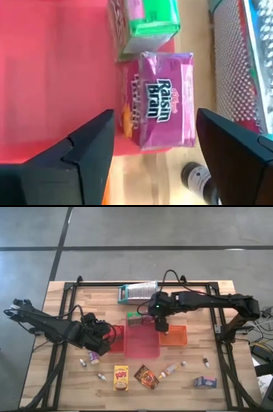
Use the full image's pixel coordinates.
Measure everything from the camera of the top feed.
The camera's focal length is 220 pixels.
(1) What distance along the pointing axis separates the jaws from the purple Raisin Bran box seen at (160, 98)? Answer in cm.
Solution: 4.4 cm
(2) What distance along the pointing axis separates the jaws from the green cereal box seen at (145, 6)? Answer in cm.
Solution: 7.3 cm
